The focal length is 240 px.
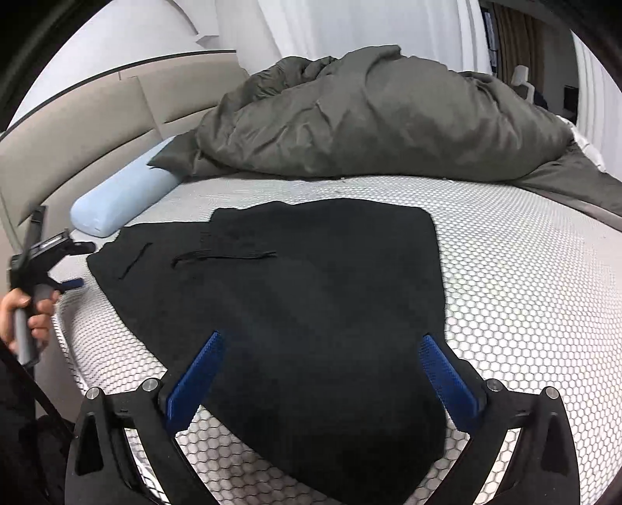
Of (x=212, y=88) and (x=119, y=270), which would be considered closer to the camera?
(x=119, y=270)

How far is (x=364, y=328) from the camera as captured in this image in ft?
0.601

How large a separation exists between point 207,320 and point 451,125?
51.8 cm

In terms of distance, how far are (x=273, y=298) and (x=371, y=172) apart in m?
0.380

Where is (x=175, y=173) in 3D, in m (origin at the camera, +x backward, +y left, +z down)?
(-0.682, 0.489, -0.322)

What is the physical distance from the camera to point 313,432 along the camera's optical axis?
131 mm

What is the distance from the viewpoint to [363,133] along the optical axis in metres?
0.434

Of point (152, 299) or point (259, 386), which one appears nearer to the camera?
point (259, 386)

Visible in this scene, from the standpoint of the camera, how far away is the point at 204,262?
28.5 cm

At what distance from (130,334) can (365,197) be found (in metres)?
0.415

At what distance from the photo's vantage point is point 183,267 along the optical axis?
28.8 centimetres

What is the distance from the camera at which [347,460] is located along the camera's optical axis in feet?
0.374

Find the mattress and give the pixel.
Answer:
(525,291)

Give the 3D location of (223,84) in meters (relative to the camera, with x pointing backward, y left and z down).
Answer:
(-1.104, 0.591, -1.152)

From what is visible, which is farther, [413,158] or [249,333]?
[413,158]

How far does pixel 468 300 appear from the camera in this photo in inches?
7.80

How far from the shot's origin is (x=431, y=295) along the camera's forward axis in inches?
7.71

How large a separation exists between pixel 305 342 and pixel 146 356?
18.2 centimetres
